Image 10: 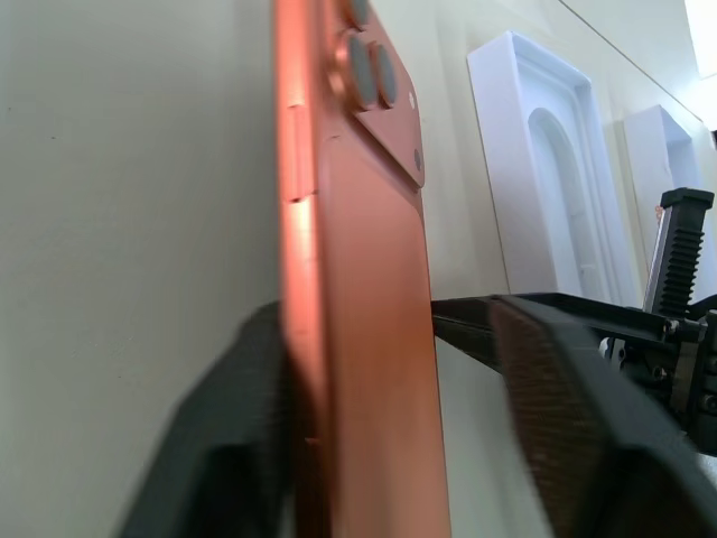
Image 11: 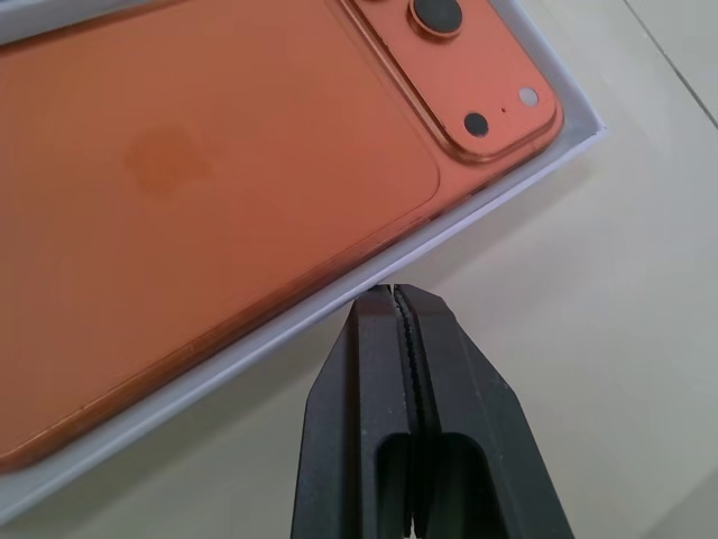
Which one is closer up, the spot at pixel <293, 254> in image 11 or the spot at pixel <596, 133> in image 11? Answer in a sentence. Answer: The spot at pixel <293, 254> in image 11 is nearer.
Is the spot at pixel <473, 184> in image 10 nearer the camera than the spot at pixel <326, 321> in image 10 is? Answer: No
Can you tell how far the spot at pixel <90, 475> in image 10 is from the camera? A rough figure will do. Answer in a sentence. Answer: It's about 9 cm away.
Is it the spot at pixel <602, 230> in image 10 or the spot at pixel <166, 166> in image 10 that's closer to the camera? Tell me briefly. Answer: The spot at pixel <166, 166> in image 10.
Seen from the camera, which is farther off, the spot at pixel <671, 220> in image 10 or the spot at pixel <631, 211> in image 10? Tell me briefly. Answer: The spot at pixel <631, 211> in image 10, I'd say.
